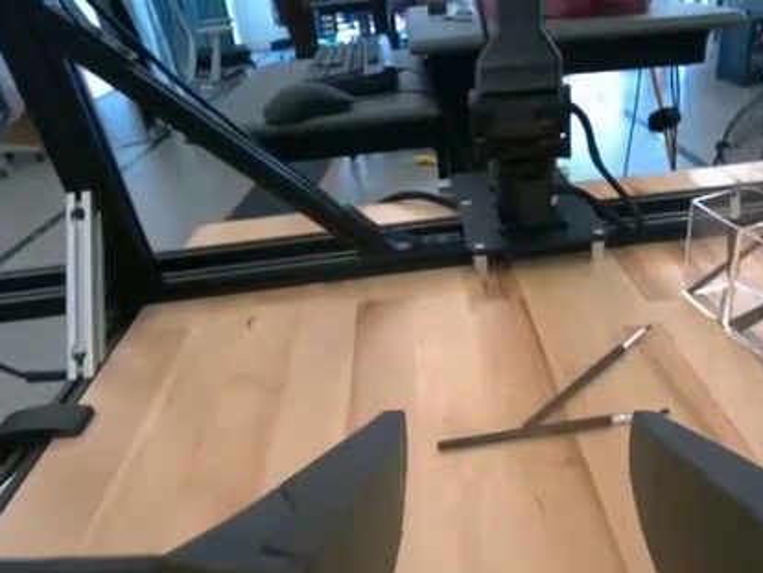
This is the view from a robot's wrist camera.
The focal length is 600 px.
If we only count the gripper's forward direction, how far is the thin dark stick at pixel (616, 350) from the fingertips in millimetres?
293
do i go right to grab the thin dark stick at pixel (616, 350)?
yes
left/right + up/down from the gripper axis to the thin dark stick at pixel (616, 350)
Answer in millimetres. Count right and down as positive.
(94, 102)
